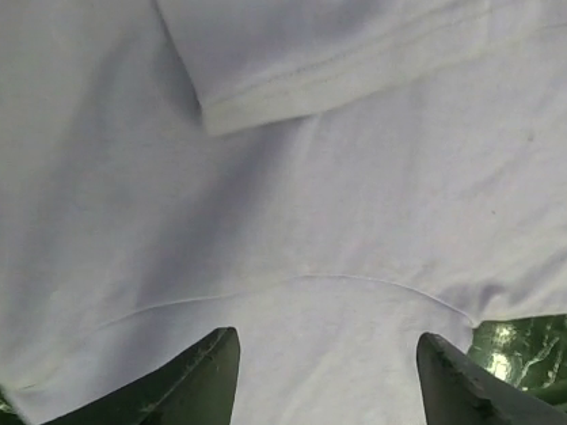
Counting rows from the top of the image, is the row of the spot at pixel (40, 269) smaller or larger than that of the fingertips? Smaller
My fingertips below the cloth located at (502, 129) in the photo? Yes
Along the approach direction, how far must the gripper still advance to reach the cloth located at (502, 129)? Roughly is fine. 12 centimeters
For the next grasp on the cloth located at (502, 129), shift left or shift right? Right
